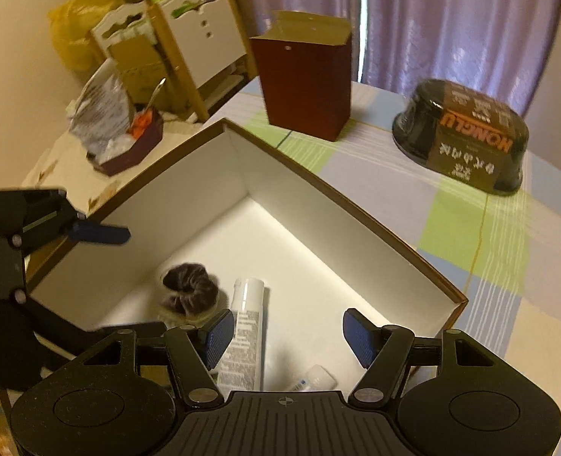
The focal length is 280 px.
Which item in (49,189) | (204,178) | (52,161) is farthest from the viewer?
(52,161)

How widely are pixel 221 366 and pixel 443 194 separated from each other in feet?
1.035

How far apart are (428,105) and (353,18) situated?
1.070 meters

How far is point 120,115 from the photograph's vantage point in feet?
2.791

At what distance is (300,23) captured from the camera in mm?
287

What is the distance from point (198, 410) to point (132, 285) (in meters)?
0.277

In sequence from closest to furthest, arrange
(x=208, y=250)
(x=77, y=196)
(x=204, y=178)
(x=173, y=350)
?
(x=173, y=350), (x=204, y=178), (x=208, y=250), (x=77, y=196)

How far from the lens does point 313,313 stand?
25.7cm

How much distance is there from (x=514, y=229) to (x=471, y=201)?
0.072 meters

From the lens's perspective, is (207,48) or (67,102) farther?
(67,102)

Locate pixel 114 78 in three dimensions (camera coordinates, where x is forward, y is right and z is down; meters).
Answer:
(0.769, -0.583, -0.534)

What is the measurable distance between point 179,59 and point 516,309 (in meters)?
1.043

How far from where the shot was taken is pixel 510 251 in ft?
0.840

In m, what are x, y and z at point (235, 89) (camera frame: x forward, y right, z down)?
(1.120, -0.196, -0.603)

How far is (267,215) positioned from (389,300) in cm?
16.6

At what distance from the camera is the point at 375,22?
0.966 meters

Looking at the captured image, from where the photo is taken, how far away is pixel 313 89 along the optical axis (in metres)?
0.313

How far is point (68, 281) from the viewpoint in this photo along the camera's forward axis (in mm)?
214

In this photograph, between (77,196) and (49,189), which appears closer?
(49,189)

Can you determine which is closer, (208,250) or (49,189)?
(49,189)

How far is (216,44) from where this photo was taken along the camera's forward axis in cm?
87.9

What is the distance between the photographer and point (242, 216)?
326 mm

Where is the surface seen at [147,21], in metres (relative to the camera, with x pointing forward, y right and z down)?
(0.683, -0.447, -0.703)
